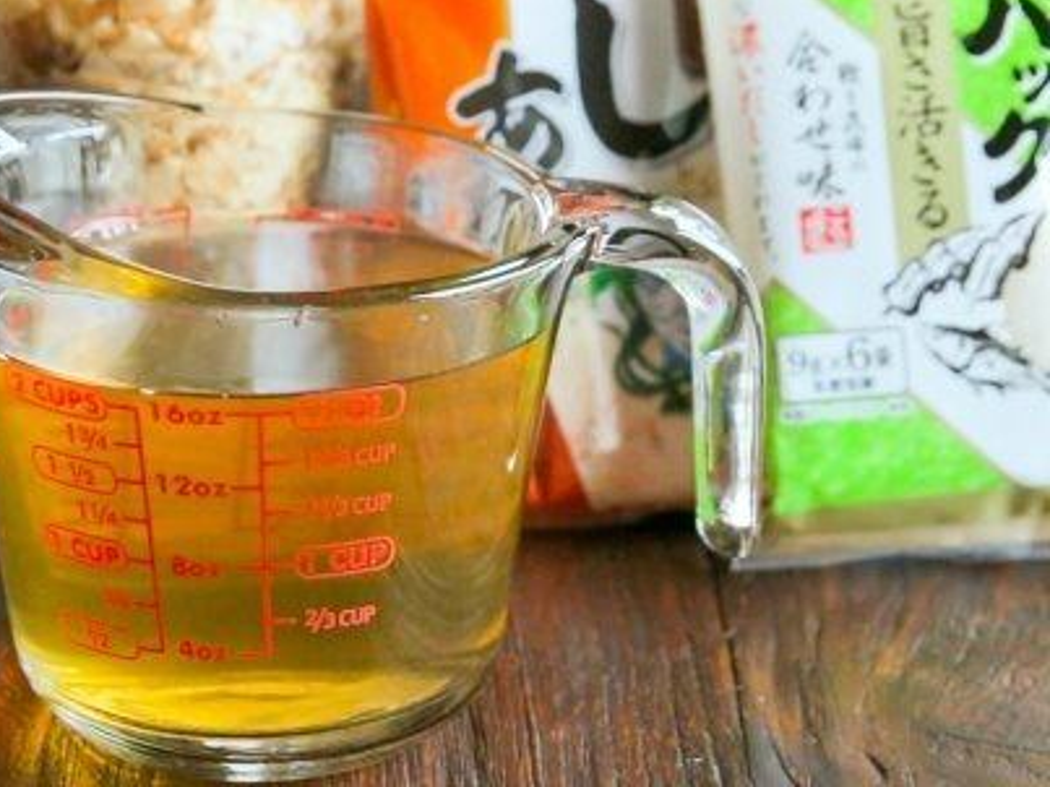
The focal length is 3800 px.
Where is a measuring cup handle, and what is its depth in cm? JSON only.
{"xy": [712, 340], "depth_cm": 78.5}
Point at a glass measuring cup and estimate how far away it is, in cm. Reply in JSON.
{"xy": [280, 405], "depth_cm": 74.0}
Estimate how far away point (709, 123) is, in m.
0.871
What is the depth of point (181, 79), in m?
0.852
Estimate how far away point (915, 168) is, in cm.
85.5
